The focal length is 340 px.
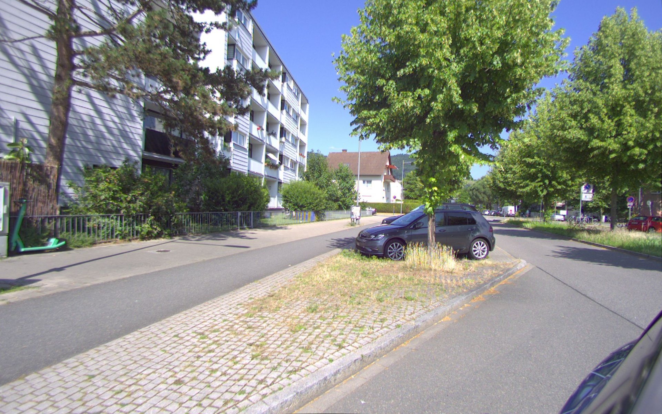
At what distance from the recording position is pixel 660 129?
13256 mm

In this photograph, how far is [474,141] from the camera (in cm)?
727

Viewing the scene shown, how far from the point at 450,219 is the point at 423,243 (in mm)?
2246

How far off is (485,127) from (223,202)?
479 inches

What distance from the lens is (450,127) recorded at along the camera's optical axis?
695cm

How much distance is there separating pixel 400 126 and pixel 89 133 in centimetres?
1380

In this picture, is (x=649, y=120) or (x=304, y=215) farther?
(x=304, y=215)

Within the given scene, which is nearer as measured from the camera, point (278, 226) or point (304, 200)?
point (278, 226)

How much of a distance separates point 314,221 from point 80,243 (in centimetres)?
1666

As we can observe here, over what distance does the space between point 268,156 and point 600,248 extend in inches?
1022

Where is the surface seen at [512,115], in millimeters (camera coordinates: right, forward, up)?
(3692, 6813, 1670)

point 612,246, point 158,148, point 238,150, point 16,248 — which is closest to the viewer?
point 16,248

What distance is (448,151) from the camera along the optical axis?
7.34 m

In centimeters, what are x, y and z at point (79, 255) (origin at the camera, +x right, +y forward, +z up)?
(-535, 741, -110)

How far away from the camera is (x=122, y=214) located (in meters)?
9.77

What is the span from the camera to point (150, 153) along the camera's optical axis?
17.6m

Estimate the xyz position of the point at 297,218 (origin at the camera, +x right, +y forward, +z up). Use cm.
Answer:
(-209, 2494, -112)

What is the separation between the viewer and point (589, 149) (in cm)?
1585

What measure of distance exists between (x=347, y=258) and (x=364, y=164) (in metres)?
56.9

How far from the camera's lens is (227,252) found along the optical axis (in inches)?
358

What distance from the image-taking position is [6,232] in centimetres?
678

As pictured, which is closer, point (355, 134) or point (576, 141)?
point (355, 134)

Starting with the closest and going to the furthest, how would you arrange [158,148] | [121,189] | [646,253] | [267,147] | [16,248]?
[16,248]
[121,189]
[646,253]
[158,148]
[267,147]
